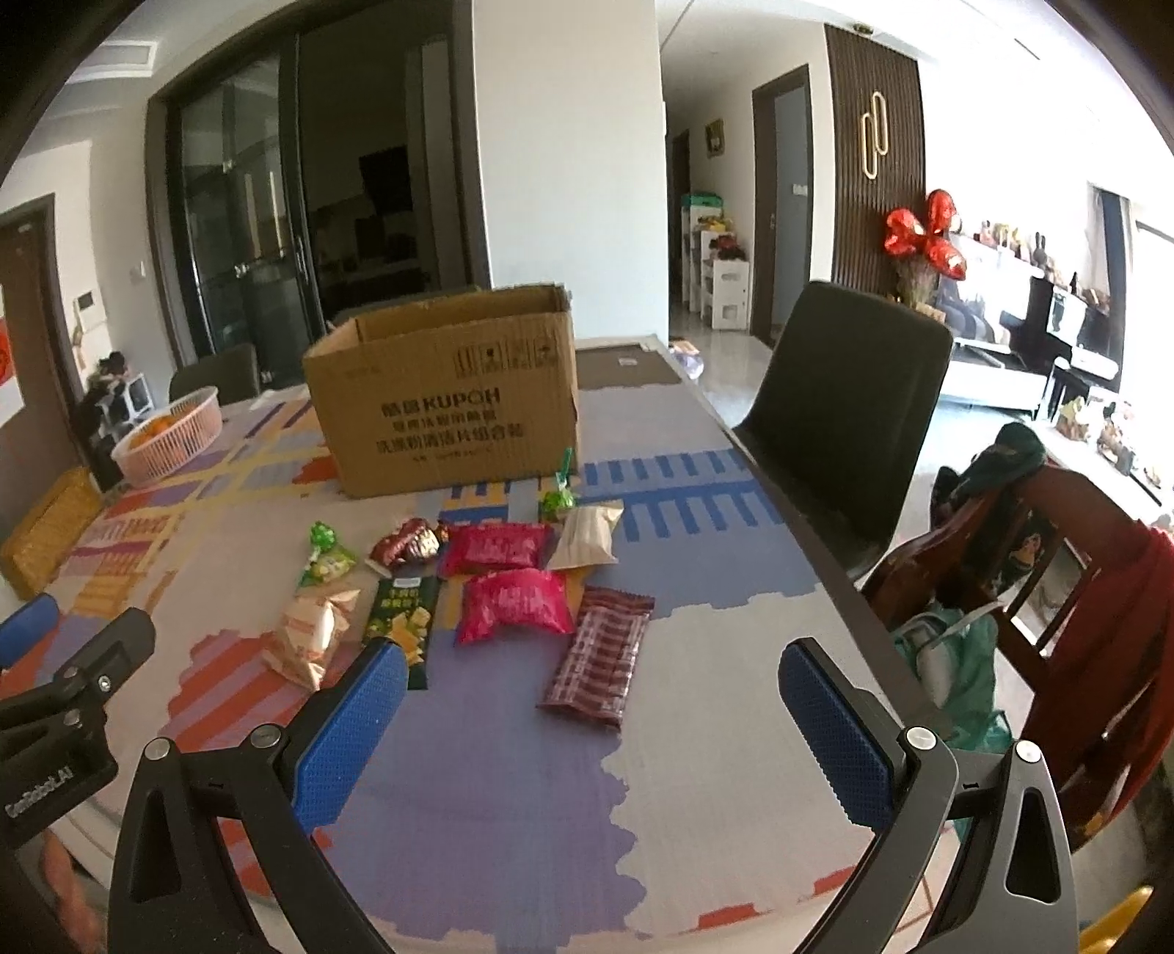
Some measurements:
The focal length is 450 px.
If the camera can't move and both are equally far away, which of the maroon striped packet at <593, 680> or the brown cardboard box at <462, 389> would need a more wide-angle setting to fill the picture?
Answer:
The brown cardboard box
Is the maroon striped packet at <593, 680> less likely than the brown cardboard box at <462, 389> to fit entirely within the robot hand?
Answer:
No
